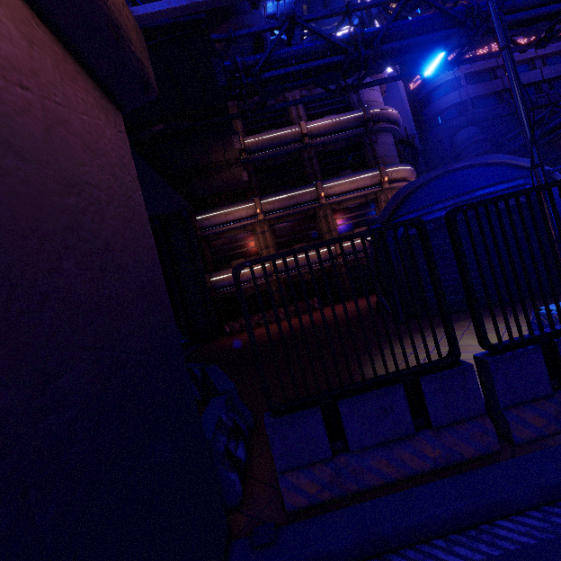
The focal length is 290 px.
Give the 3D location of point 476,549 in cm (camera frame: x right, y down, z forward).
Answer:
(165, 225, 240)

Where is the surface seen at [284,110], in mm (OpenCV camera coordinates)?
(331, -13687, 23129)

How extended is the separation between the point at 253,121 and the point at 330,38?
41.2ft

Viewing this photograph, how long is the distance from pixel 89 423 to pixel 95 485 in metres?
0.29

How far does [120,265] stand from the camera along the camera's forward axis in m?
2.23

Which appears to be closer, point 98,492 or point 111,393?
point 98,492

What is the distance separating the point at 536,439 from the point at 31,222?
4.99 meters

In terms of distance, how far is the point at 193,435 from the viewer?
109 inches

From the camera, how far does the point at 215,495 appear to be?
2.92 meters

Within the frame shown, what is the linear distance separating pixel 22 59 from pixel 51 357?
179 centimetres

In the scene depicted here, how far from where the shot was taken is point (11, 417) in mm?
1108

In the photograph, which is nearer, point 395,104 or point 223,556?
point 223,556

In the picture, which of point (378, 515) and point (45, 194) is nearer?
point (45, 194)

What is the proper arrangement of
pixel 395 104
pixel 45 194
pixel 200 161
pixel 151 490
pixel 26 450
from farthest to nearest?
pixel 395 104
pixel 200 161
pixel 151 490
pixel 45 194
pixel 26 450

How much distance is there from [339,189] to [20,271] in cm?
2243

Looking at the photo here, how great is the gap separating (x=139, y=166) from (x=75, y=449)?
14.5 metres

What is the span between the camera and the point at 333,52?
11.9 meters

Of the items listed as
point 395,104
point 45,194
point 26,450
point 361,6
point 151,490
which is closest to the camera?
point 26,450

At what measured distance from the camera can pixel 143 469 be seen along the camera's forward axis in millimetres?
1846

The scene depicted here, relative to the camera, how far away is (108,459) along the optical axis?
156 centimetres

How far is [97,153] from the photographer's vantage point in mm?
2350

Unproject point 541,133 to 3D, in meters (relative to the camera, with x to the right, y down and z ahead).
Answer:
(21.61, -12.17, 23.76)

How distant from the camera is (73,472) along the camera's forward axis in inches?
51.9
